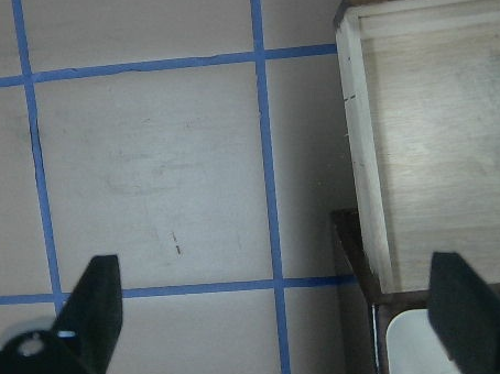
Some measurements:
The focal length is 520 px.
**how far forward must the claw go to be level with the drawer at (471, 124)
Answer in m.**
Estimated 0.238 metres.

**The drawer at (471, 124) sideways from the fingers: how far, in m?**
Best guess: 0.160 metres to the right.

